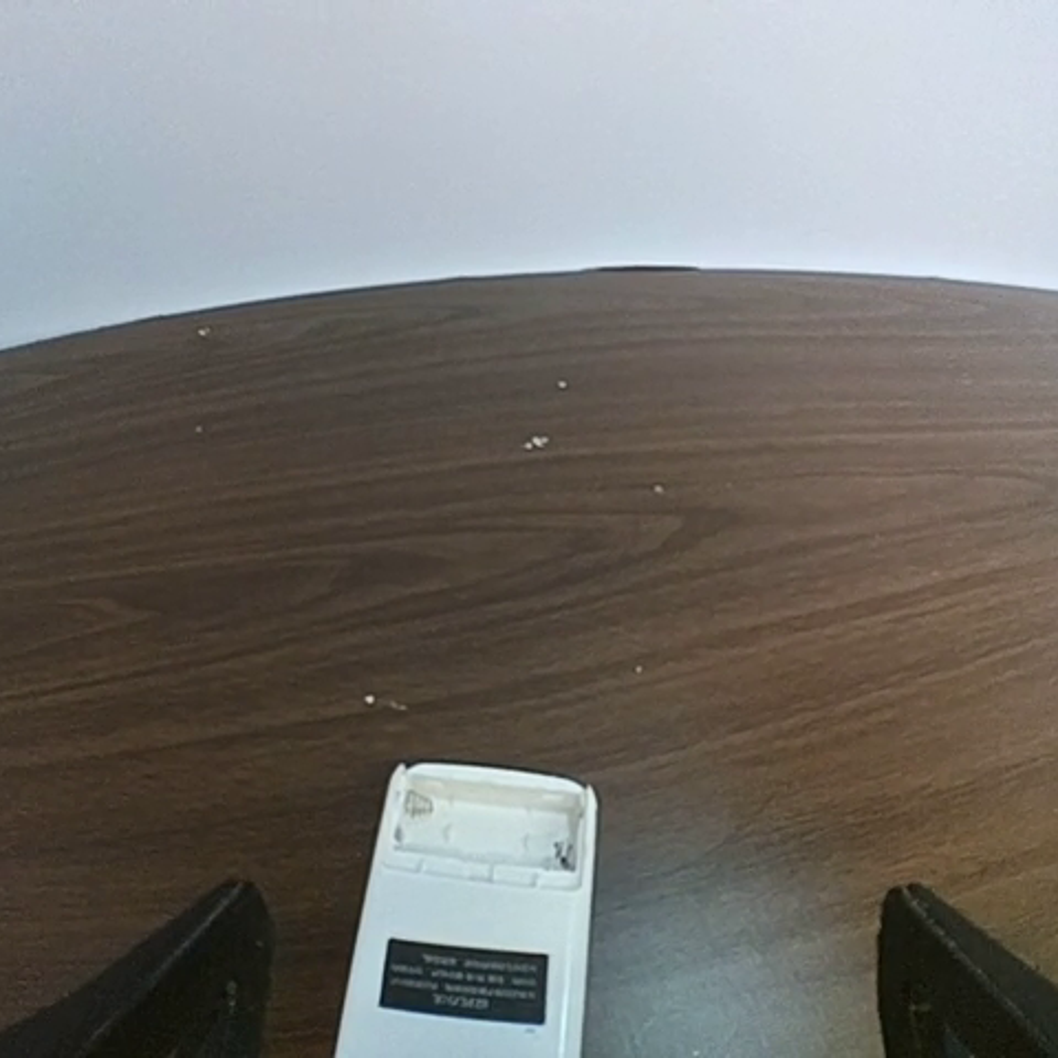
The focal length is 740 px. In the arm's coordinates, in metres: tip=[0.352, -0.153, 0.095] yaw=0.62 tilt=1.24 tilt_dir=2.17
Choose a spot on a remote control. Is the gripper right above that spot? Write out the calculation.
Remote control: pixel (470, 929)
Going straight down, the gripper lands at: (549, 1020)
Error right in the image ~ -0.018 m
Error up in the image ~ 0.021 m
Image right, in the arm's axes = (cos(yaw), sin(yaw)) = (cos(0.62), sin(0.62)) = (0.814, 0.581)
Image up, in the arm's axes = (-sin(yaw), cos(yaw)) = (-0.581, 0.814)
Move = error right * image right + error up * image up = -0.018 * (0.814, 0.581) + 0.021 * (-0.581, 0.814) = (-0.027, 0.007) m
Goal = tip + move = (0.352, -0.153) + (-0.027, 0.007) = (0.325, -0.146) m
Length of the move = sqrt((-0.027)**2 + 0.007**2) = 0.028 m
Lined up (within 0.02 m)? 0.028 >= 0.02, so no
